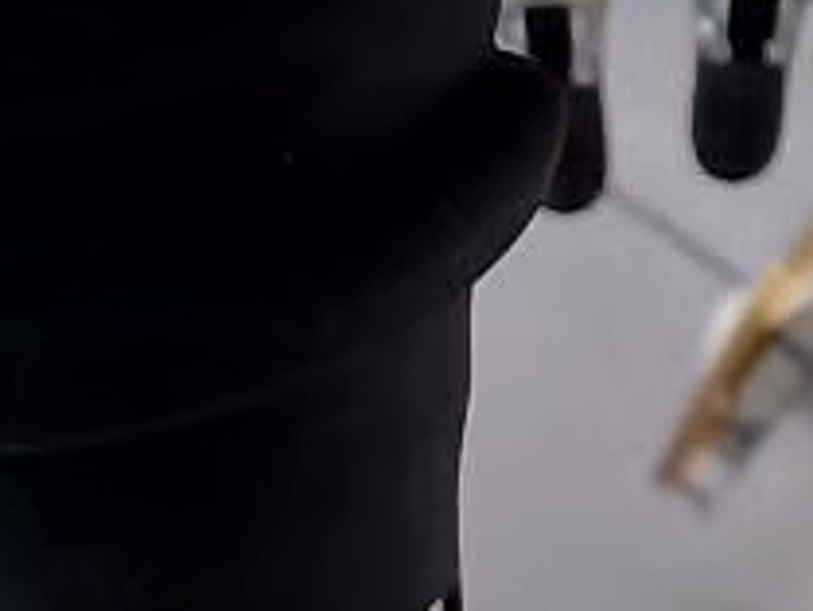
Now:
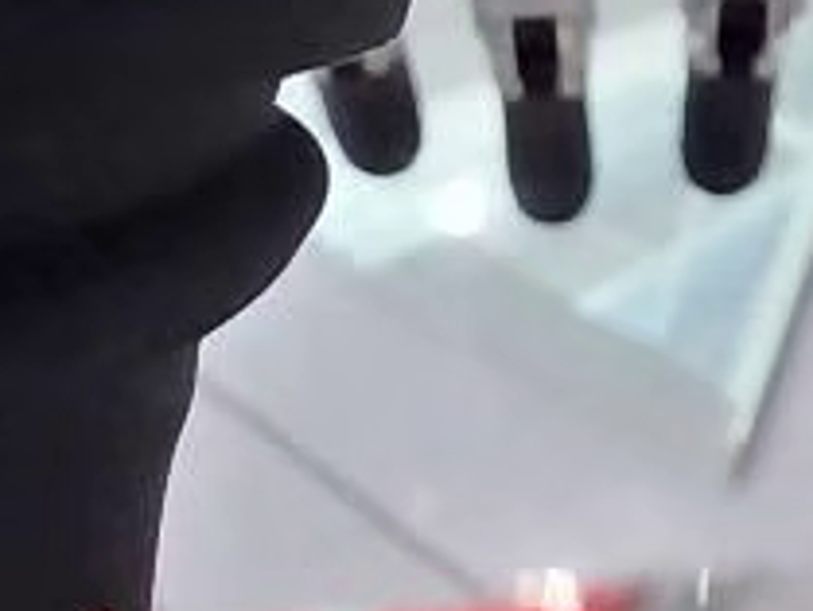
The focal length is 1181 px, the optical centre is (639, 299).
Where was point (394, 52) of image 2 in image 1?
[596, 98]
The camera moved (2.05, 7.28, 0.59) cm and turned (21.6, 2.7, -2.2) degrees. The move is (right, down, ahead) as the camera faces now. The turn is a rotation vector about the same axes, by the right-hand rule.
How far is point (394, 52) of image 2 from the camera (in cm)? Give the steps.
Match in image 1: (596, 98)
Lens distortion: small
Without the rotation = (596, 98) rotated by (-21.6, -2.7, 2.2) degrees = (538, 546)
Parallax in y = 546 - 52 = 494 px
Pixels from centre = 546 - 299 = 247 px
Depth = (focal length * move down - pixels from centre * move ahead) / parallax = (1181 * 7.28 - 247 * 0.59) / 494 = (8597.68 - 145.73) / 494 = 8451.95 / 494 = 17.1 cm
